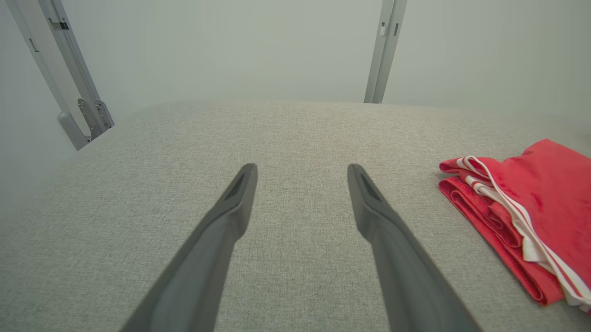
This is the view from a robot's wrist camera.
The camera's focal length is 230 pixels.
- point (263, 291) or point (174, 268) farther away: point (263, 291)
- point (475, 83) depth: 0.756m
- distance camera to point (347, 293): 0.168m
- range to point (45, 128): 0.565m
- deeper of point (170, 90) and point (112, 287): point (170, 90)
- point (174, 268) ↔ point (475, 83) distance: 0.994m
